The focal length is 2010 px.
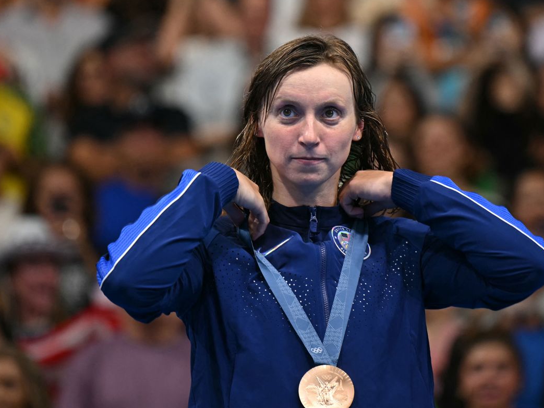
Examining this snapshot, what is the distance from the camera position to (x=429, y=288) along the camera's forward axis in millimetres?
5683

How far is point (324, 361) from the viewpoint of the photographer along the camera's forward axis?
5.23 meters

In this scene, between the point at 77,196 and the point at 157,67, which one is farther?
the point at 157,67

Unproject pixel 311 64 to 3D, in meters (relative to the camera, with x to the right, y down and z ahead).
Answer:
(0.11, -0.39, 5.65)

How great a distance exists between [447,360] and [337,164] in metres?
5.74

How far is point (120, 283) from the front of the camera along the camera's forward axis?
5.16 metres

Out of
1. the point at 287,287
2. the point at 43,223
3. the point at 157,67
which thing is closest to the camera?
the point at 287,287

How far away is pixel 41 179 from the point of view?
1387 centimetres

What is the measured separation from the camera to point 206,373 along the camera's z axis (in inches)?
215

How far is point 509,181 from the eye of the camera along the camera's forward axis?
48.8ft

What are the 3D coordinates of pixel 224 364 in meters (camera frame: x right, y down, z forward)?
(-0.13, 0.43, 5.38)

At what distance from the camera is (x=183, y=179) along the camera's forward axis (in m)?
5.57

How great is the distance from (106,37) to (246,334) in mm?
11595

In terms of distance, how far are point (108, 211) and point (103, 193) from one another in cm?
26

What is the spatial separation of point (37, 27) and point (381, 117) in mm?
10930

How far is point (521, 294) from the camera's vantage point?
5.44 meters

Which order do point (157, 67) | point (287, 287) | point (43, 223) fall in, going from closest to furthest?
point (287, 287), point (43, 223), point (157, 67)

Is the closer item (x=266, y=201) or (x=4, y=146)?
(x=266, y=201)

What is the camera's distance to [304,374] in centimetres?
523

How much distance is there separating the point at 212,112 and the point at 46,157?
1723 millimetres

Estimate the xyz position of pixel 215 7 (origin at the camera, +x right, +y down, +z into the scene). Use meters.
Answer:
(-0.49, -1.69, 17.31)

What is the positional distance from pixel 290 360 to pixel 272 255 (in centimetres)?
42
